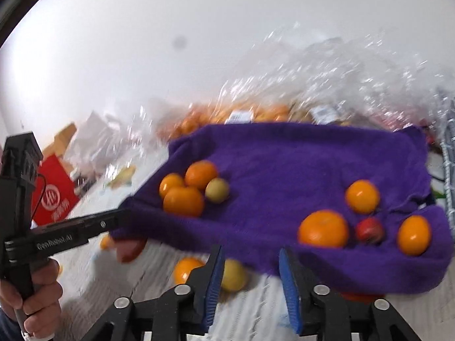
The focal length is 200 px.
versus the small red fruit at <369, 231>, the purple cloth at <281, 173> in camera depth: farther
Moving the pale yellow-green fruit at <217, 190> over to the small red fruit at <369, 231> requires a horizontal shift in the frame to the right.
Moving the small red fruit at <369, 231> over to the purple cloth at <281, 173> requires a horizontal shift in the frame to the left.
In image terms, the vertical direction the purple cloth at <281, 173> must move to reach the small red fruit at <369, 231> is down.
